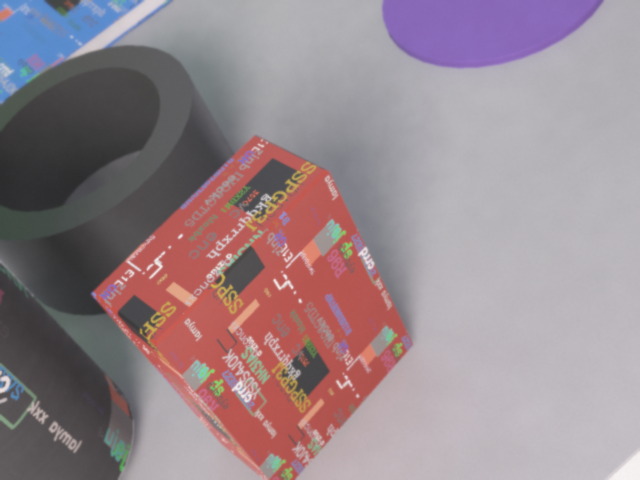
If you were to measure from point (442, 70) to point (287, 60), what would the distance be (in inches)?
3.03

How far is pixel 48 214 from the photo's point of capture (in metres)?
0.35

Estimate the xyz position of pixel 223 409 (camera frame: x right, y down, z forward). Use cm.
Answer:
(-2.7, 4.7, 27.0)

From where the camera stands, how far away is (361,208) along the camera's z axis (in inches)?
14.63

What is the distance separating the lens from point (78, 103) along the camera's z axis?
1.364 feet

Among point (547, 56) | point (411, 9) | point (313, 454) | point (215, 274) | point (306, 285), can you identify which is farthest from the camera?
point (411, 9)

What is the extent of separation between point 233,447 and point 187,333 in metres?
0.07

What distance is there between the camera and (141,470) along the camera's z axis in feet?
1.08

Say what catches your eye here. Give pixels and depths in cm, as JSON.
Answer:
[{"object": "box", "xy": [262, 308], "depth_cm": 26.5}]

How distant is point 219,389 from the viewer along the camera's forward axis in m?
0.27

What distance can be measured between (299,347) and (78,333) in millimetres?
131

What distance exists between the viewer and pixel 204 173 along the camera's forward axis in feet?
1.22

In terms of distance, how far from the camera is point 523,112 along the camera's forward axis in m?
0.38

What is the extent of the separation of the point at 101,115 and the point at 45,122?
2.4 centimetres

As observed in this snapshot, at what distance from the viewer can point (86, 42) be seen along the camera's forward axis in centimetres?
49.3

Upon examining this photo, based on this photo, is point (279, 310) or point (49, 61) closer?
point (279, 310)

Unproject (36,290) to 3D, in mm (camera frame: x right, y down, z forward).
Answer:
(-111, 20, 384)

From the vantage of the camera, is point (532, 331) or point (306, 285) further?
point (532, 331)
